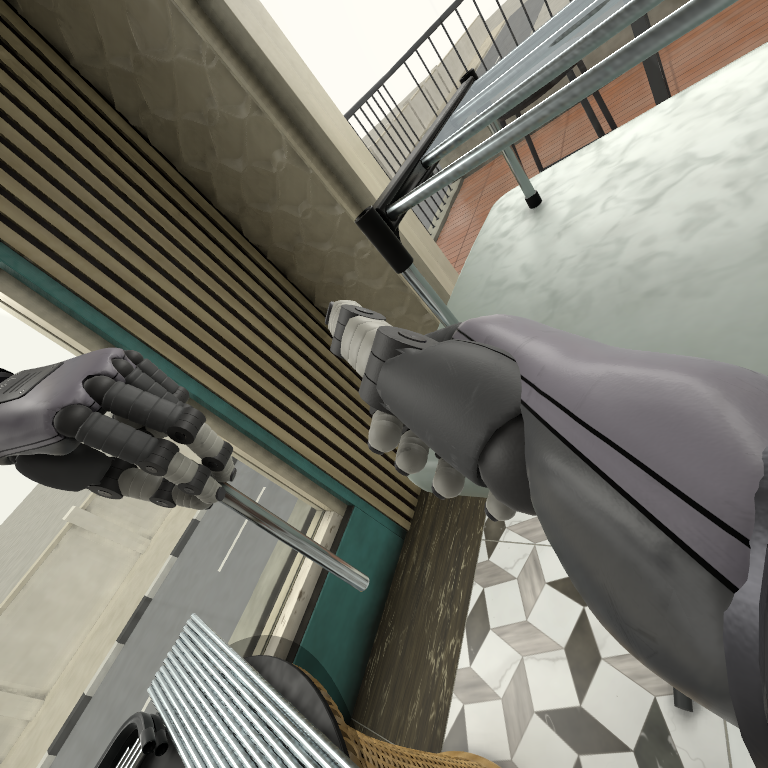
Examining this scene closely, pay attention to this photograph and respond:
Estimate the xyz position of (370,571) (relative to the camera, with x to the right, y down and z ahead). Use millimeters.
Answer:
(-40, 562, 1157)

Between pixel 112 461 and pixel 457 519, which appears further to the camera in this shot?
pixel 457 519

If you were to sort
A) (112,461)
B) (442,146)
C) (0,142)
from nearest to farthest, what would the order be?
(112,461), (442,146), (0,142)

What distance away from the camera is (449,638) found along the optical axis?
983 mm

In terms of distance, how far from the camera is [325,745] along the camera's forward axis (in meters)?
0.398

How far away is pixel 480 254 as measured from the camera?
1.677 ft

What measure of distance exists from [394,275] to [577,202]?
614mm

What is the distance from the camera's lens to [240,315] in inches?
40.09

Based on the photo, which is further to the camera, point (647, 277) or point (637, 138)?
point (637, 138)

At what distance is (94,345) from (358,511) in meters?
0.793

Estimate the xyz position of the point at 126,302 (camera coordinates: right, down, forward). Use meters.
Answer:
(-0.555, -0.176, 0.831)

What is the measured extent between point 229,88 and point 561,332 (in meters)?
0.973

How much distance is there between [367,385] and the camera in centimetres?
10.9

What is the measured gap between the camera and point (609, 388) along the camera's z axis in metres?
0.060

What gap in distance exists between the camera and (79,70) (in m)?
0.852

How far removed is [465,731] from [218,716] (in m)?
0.592

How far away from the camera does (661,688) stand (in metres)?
0.686

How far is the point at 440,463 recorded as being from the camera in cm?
17.7

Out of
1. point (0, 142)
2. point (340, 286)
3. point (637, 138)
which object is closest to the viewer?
point (637, 138)

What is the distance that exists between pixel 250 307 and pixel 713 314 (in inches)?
39.40

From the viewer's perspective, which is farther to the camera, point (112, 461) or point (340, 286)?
point (340, 286)

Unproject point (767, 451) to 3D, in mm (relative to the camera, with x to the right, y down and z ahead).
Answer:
(43, 8, 43)

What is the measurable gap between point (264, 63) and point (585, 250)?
2.545ft
